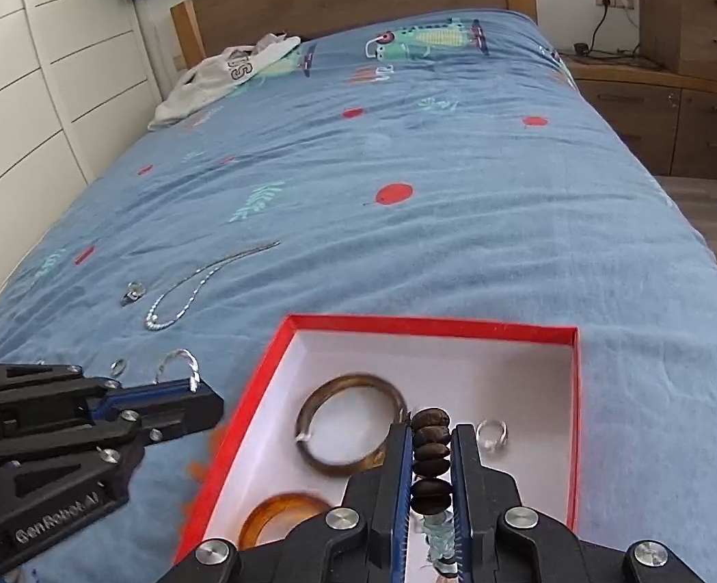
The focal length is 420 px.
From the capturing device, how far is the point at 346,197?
0.514 metres

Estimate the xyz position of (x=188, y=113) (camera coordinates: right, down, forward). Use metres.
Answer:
(-0.621, -0.627, 1.321)

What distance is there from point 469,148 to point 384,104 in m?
0.320

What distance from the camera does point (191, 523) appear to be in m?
0.210

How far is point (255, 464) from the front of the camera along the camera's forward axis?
263 millimetres

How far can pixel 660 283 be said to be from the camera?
28.3 centimetres

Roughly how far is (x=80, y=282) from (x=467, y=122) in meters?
0.661

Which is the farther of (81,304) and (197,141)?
(197,141)

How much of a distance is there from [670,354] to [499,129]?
468mm

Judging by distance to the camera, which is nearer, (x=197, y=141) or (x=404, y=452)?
(x=404, y=452)

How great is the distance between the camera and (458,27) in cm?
111.6

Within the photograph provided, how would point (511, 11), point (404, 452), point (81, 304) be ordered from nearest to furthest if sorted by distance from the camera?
point (404, 452) < point (81, 304) < point (511, 11)

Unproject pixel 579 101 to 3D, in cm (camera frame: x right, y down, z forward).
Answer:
(43.2, -40.4, 71.9)

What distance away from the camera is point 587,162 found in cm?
46.9

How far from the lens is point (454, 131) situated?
2.022 ft

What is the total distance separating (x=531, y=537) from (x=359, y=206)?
44.5 centimetres

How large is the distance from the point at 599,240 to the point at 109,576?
0.495 metres

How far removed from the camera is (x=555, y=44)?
1378mm

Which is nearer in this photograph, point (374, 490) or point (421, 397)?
point (374, 490)

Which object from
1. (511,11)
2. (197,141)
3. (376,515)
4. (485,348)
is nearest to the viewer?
(376,515)

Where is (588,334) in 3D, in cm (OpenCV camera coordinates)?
(15.9, 2.9, 26.2)

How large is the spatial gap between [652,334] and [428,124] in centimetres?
52.7

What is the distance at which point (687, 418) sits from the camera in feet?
0.633
